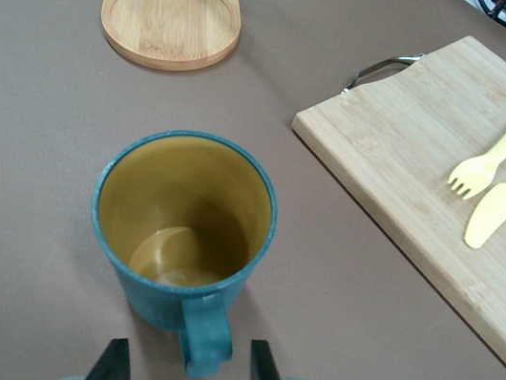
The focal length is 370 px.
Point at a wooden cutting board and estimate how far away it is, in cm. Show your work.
Position in the image: (169, 34)
Opposite edges: (106, 34), (238, 34)
Apparent size = 238 - 106 = 132 px
Physical size: about 12.6 cm
Depth = focal length * physical size / apparent size = 370 * 12.6 / 132 = 35.3 cm
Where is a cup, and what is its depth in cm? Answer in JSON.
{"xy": [184, 201], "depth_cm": 22.1}
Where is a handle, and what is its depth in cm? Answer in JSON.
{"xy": [205, 340], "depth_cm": 14.8}
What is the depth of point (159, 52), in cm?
33.8
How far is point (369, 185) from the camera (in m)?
0.282
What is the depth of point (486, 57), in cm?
36.9
